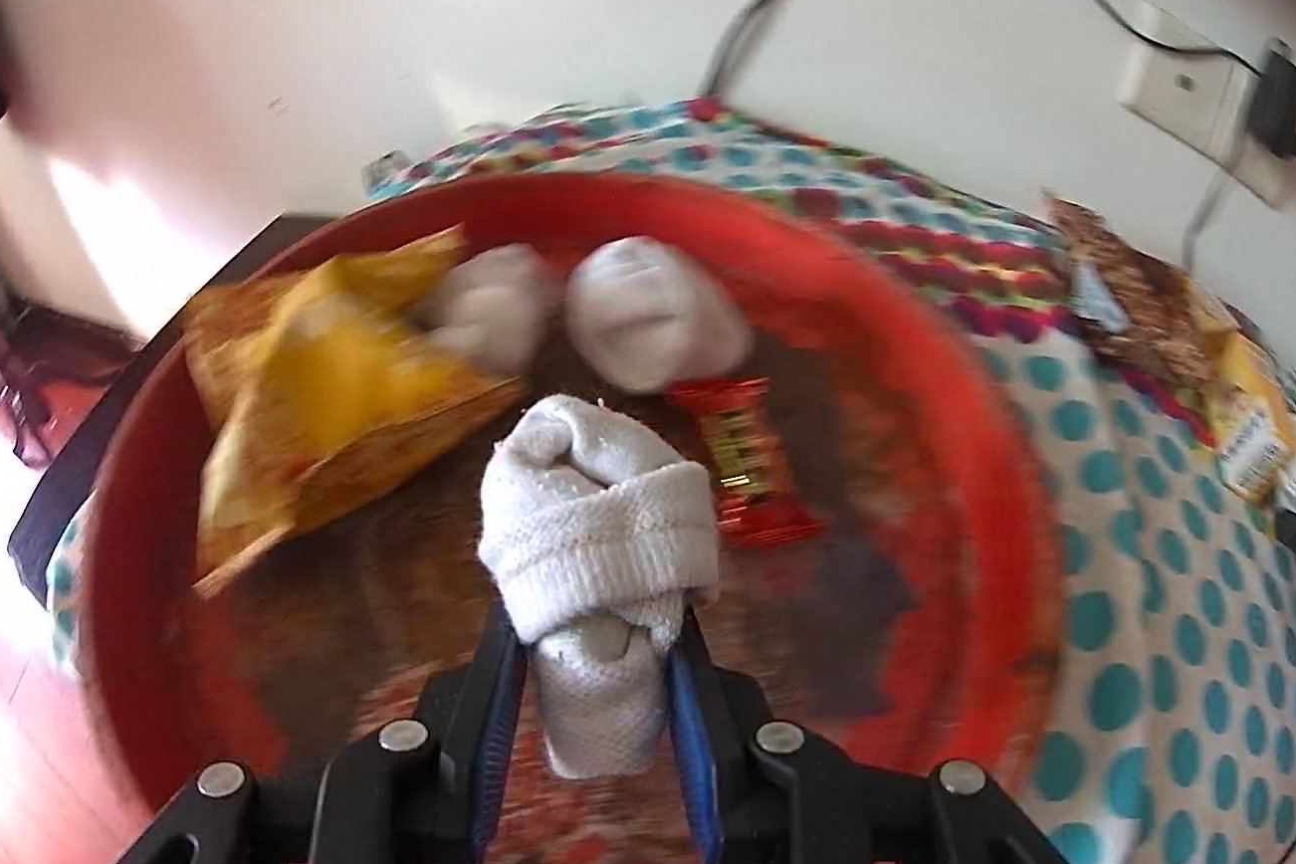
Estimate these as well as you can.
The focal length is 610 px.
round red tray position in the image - (979, 466)
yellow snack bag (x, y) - (330, 395)
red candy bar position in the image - (746, 455)
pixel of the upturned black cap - No upturned black cap in this image.
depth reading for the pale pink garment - No pale pink garment in view.
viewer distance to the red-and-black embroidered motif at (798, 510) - No red-and-black embroidered motif in this image.
